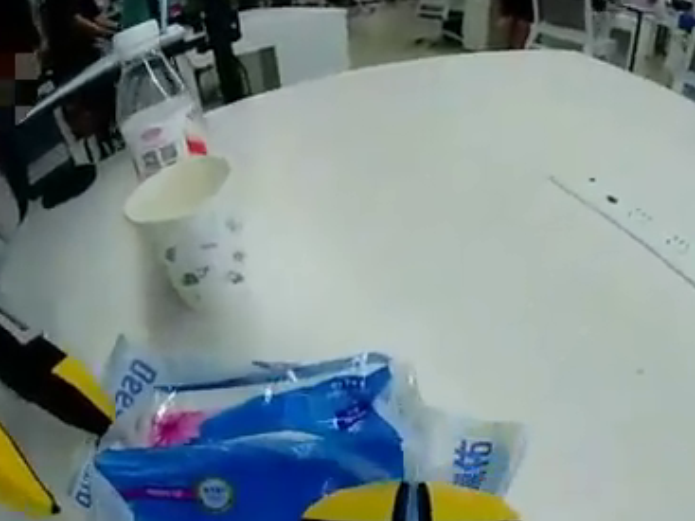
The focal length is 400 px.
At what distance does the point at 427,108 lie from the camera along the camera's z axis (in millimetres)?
469

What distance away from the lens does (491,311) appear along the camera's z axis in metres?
0.219

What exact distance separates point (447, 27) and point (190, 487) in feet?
15.631

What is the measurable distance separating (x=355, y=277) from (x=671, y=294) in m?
0.218

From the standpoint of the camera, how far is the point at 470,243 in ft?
0.873

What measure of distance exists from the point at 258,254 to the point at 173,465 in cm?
17.8

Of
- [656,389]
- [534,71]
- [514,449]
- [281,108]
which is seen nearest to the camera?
[514,449]

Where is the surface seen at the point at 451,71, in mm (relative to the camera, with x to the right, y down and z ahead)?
(163, -325, 606)

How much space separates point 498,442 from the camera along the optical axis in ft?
0.464

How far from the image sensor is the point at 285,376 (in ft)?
0.625

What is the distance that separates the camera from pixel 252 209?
1.099 ft

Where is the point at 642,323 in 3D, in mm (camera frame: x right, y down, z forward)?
(179, 34, 193)

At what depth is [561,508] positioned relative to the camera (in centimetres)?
12.9

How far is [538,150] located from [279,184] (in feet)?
0.848

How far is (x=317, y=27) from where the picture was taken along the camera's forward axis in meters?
1.787

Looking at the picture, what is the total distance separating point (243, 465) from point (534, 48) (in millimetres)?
2983

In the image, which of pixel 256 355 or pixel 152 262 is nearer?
pixel 256 355

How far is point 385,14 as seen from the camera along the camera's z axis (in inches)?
180.86

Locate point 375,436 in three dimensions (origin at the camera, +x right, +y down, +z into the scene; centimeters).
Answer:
(1.0, 6.7, 14.2)

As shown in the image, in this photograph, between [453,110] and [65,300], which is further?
[453,110]

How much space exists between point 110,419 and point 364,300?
0.160 metres

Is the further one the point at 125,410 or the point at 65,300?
the point at 65,300

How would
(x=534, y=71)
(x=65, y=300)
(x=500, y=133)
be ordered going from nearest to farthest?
(x=65, y=300) → (x=500, y=133) → (x=534, y=71)
